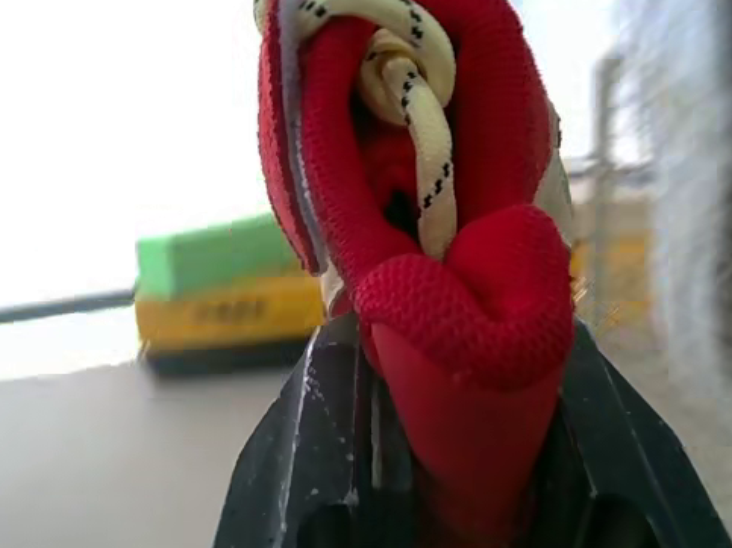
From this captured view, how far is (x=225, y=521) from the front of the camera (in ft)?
0.19

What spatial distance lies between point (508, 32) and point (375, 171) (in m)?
0.02

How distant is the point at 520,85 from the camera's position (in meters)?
0.07

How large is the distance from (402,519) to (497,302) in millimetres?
24

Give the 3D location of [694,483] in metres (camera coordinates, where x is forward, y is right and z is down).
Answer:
(0.059, 0.034, 0.021)

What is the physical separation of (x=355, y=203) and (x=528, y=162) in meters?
0.02

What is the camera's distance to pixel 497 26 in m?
0.07

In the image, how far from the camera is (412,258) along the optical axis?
5.9 cm

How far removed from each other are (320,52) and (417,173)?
1.8 centimetres

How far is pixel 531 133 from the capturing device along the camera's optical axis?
68mm

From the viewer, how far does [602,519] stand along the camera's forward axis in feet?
0.19

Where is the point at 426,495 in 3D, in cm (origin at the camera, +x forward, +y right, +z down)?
(6.5, 0.7, 2.4)

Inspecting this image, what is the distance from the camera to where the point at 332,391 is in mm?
66

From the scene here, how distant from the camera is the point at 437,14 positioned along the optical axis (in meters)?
0.07

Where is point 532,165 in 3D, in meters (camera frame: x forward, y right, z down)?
(0.068, 0.019, -0.012)

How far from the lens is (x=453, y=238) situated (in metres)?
0.07
